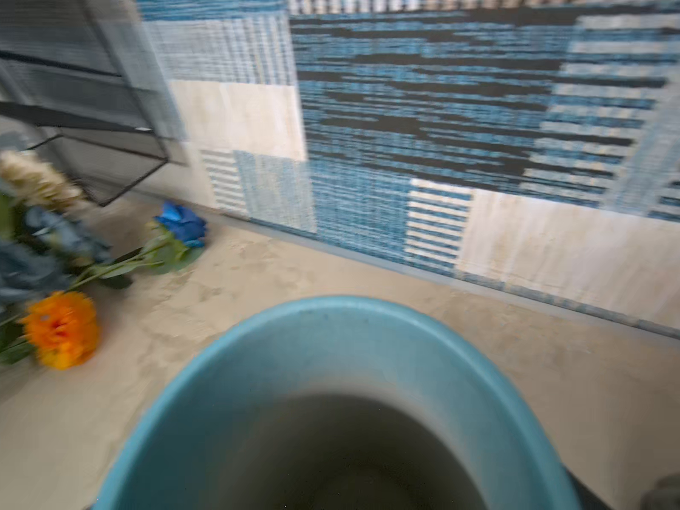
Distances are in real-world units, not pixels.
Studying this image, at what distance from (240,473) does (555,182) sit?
319 mm

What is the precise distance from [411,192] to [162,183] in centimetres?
47.7

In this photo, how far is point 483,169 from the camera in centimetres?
28.7

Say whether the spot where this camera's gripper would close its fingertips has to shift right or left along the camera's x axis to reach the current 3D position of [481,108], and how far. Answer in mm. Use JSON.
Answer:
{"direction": "right", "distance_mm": 128}

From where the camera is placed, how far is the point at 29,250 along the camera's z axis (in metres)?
0.334

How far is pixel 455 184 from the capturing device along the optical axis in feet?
1.015

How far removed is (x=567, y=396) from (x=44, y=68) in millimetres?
839

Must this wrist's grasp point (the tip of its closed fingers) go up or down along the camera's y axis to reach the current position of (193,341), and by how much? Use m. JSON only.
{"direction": "down", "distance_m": 0.041}

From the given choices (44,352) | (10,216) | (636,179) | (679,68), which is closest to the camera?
(679,68)

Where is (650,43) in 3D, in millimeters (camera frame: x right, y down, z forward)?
(214, -136, 187)

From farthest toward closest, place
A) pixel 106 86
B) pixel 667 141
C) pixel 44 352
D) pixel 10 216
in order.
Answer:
pixel 106 86 → pixel 10 216 → pixel 44 352 → pixel 667 141

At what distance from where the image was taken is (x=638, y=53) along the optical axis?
19.3cm

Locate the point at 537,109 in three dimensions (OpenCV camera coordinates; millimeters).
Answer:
(170, -117, 238)

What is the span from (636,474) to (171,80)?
624 mm

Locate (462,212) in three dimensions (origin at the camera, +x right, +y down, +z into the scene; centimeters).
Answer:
(14.1, -4.6, 32.5)

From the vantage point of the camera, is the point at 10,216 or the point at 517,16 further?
the point at 10,216

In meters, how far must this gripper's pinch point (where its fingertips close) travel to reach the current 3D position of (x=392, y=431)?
0.021

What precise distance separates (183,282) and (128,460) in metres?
0.368

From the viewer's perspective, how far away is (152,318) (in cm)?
35.5

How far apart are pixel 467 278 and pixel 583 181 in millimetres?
159

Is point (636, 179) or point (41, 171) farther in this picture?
point (41, 171)

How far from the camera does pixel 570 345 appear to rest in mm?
280

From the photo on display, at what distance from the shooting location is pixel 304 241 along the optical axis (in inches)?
17.72

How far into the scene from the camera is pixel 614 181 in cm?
24.2

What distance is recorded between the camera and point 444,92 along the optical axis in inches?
10.34

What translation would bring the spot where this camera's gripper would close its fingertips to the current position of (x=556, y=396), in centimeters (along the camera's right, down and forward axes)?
(19.1, 6.9, 15.5)

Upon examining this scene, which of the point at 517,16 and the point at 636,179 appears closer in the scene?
the point at 517,16
